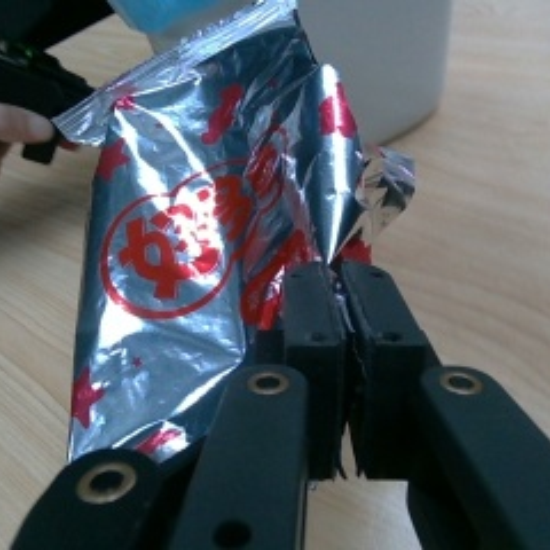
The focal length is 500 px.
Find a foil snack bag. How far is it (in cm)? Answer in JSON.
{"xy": [221, 124], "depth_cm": 15.5}
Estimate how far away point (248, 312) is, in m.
0.124
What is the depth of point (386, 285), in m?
0.098
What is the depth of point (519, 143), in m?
0.304
